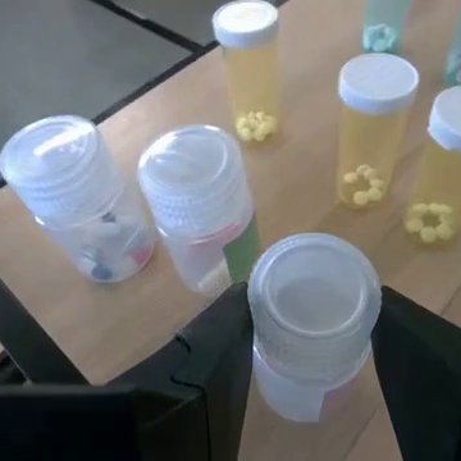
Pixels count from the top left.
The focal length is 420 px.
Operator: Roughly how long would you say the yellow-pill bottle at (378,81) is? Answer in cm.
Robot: It measures roughly 6.2 cm.
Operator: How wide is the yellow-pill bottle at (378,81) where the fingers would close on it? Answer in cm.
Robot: I'd say 2.4 cm.
